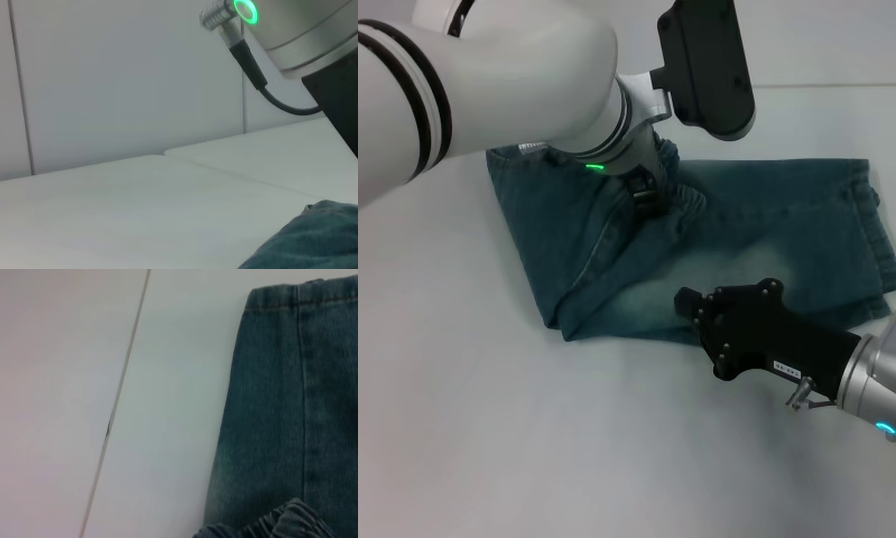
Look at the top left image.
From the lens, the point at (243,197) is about 61.9 cm away.
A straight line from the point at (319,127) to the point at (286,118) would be 6.4 cm long.
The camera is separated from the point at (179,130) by 91.6 cm.
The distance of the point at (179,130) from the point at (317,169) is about 27.7 cm.
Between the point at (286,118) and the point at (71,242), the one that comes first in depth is the point at (71,242).
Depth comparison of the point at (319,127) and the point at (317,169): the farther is the point at (319,127).
